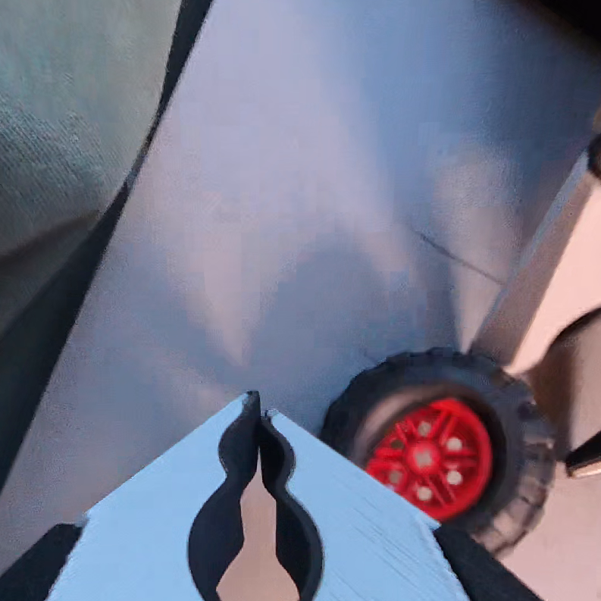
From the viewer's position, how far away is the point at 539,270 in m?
0.14

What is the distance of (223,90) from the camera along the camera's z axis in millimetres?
180

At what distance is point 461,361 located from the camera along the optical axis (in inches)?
5.78

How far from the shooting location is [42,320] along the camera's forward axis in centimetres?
15.7

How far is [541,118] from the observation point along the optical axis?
19.8cm

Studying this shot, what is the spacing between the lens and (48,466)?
14.8 centimetres

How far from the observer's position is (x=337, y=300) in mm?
175
